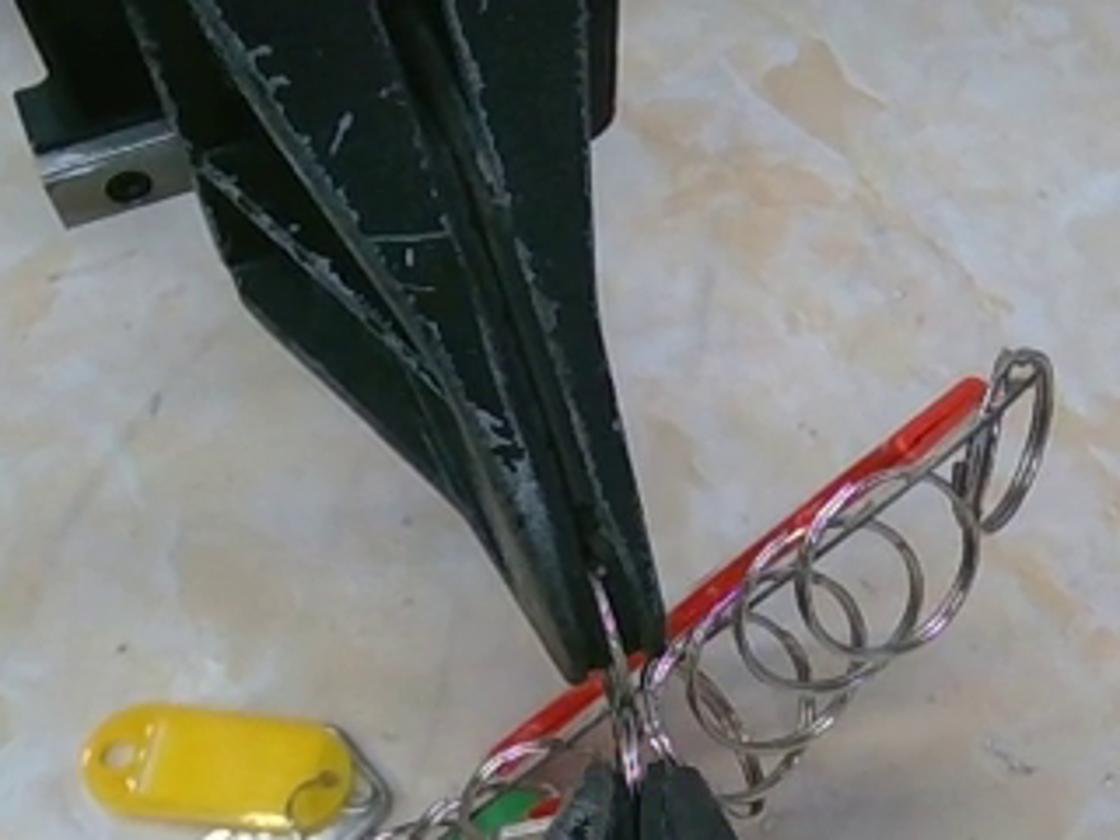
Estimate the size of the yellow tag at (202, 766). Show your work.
Physical size ≈ 4.9 cm
Opposite edges: (86, 753), (350, 784)
Size in the image = √((350 - 86)² + (784 - 753)²) = 266 px
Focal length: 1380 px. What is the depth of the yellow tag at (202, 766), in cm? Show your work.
Depth = focal length · physical size / size in the image = 1380 · 4.9 / 266 = 25.4 cm
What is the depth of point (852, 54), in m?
0.370
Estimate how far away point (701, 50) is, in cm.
36.3
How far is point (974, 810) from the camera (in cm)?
27.2
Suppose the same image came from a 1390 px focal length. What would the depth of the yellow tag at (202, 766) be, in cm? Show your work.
Depth = focal length · physical size / size in the image = 1390 · 4.9 / 266 = 25.6 cm
